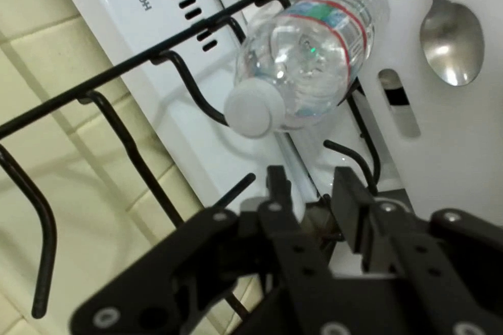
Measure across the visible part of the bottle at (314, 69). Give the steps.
Real size ≈ 6.0 cm
Edges: (277, 14), (337, 104)
Size in pixels = sqrt((337 - 277)^2 + (104 - 14)^2) = 108 px
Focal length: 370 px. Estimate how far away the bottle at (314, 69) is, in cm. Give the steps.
Depth = focal length * real size / size in pixels = 370 * 6.0 / 108 = 20.6 cm
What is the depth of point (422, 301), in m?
0.078
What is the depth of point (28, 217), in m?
0.260
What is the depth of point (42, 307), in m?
0.196
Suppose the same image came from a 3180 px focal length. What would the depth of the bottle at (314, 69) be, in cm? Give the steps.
Depth = focal length * real size / size in pixels = 3180 * 6.0 / 108 = 176.7 cm
